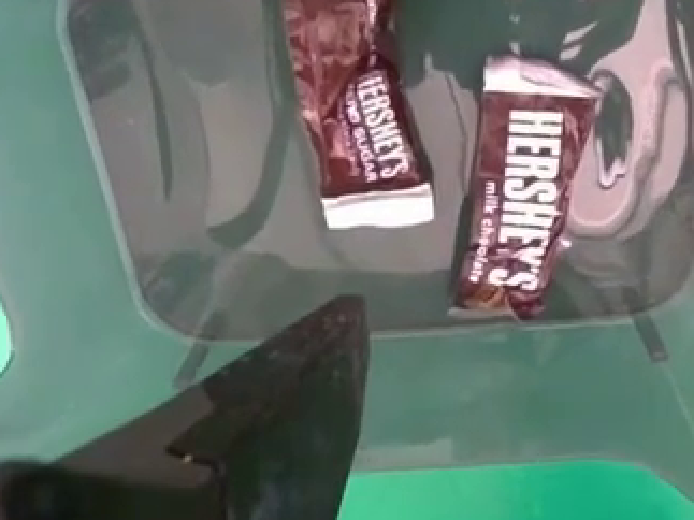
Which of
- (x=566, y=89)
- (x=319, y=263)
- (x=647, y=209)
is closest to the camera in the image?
(x=566, y=89)

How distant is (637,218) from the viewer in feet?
0.66

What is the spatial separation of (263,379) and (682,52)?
0.16 m

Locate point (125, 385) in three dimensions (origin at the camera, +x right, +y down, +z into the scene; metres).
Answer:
(-0.062, 0.036, 0.217)

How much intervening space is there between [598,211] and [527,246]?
32 millimetres

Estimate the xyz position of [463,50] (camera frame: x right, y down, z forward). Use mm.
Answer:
(32, -58, 187)

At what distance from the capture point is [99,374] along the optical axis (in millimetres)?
212

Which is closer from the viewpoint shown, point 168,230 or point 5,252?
point 5,252

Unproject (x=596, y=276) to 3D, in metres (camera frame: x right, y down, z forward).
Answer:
(0.078, 0.005, 0.212)

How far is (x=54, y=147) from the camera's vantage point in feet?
0.66

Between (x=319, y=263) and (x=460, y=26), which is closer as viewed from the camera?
(x=460, y=26)

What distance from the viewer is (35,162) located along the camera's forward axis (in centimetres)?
19.3

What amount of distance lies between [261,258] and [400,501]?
0.356 ft

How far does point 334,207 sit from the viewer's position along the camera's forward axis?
198mm

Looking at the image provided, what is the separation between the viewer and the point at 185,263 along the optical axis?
0.751 feet

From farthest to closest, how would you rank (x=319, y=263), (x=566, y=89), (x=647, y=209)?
(x=319, y=263)
(x=647, y=209)
(x=566, y=89)

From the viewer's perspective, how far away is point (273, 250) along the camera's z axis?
0.731ft

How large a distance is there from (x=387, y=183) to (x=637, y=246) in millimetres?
81

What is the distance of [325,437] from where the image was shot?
86 millimetres

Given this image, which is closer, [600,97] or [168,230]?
[600,97]

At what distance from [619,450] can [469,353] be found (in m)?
0.06

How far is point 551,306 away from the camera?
0.718 feet

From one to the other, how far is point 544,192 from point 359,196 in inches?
1.99
